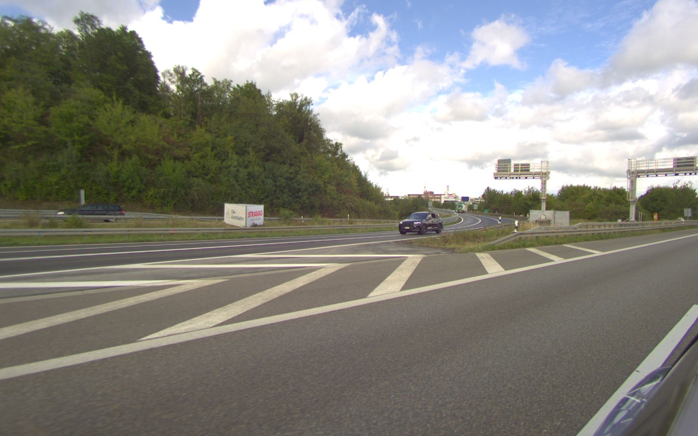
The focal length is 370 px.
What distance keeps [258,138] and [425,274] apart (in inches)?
2141

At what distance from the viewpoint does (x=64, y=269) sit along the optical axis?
9.40m

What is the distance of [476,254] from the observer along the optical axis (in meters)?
14.8

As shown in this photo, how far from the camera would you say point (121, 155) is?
42863mm

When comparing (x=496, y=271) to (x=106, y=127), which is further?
(x=106, y=127)

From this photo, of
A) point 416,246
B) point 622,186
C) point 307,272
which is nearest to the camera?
point 307,272

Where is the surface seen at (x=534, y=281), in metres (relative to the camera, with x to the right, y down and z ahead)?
(4.27, 1.40, 8.52)

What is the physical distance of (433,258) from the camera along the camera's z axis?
13.3m

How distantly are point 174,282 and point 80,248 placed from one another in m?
11.3

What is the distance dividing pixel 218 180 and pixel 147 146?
9032 mm

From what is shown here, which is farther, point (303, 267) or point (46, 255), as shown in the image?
point (46, 255)

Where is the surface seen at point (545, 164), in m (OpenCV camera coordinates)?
(22.61, -5.91, 42.67)

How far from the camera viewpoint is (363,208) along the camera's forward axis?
7336cm

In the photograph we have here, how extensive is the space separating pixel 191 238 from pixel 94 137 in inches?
968

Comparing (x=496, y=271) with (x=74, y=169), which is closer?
(x=496, y=271)

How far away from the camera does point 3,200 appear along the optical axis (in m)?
31.3

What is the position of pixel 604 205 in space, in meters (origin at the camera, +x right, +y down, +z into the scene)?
(51.09, -2.33, 74.41)

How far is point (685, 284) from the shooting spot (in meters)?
8.26

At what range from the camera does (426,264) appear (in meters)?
11.4

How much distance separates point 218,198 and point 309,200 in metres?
16.2

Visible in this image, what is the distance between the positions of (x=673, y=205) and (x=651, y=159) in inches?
2177

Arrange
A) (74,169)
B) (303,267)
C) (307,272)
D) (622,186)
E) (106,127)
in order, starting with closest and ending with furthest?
(307,272) < (303,267) < (74,169) < (106,127) < (622,186)

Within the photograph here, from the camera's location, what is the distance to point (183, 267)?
1022cm
